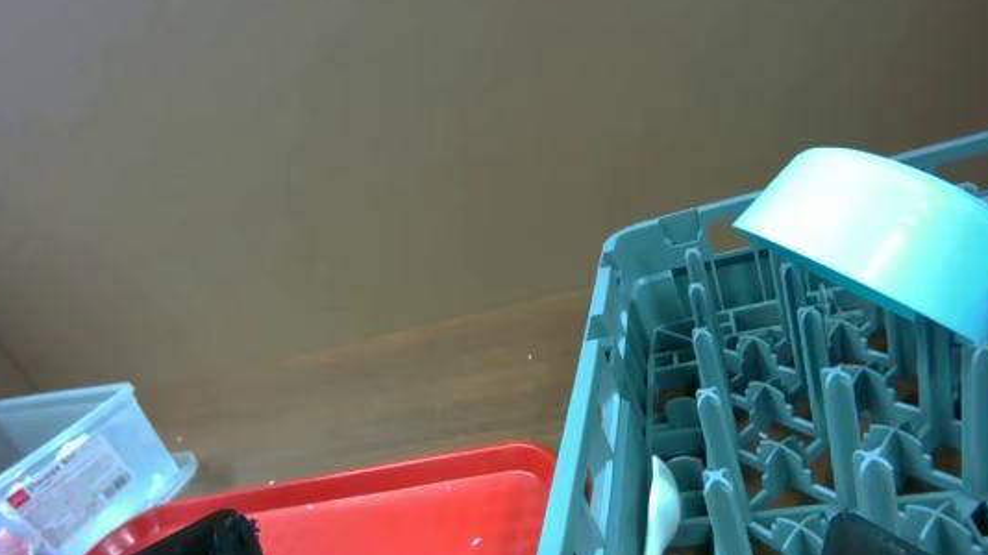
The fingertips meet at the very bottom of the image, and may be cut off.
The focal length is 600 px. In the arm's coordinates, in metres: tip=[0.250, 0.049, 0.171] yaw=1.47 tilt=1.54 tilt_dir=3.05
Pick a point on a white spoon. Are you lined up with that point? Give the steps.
White spoon: at (663, 489)
Where the gripper would land, going straight down: below the picture
Error right in the picture ≈ 0.013 m
Error up in the picture ≈ 0.168 m
Picture right, in the arm's axes = (cos(yaw), sin(yaw)) = (cos(1.47), sin(1.47)) = (0.101, 0.995)
Picture up, in the arm's axes = (-sin(yaw), cos(yaw)) = (-0.995, 0.101)
Move = error right × picture right + error up × picture up = 0.013 × (0.101, 0.995) + 0.168 × (-0.995, 0.101) = (-0.166, 0.030) m
Target = tip + move = (0.250, 0.049) + (-0.166, 0.030) = (0.084, 0.079) m
Length of the move = √((-0.166)² + 0.030²) = 0.169 m
Lined up (within 0.02 m)? 0.169 ≥ 0.02, so no
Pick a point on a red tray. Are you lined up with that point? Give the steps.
Red tray: at (400, 542)
Where the gripper would land, going straight down: below the picture
Error right in the picture ≈ -0.158 m
Error up in the picture ≈ 0.211 m
Picture right, in the arm's axes = (cos(yaw), sin(yaw)) = (cos(1.47), sin(1.47)) = (0.101, 0.995)
Picture up, in the arm's axes = (-sin(yaw), cos(yaw)) = (-0.995, 0.101)
Move = error right × picture right + error up × picture up = -0.158 × (0.101, 0.995) + 0.211 × (-0.995, 0.101) = (-0.226, -0.136) m
Target = tip + move = (0.250, 0.049) + (-0.226, -0.136) = (0.024, -0.087) m
Length of the move = √((-0.226)² + (-0.136)²) = 0.264 m
Lined up (within 0.02 m)? 0.264 ≥ 0.02, so no
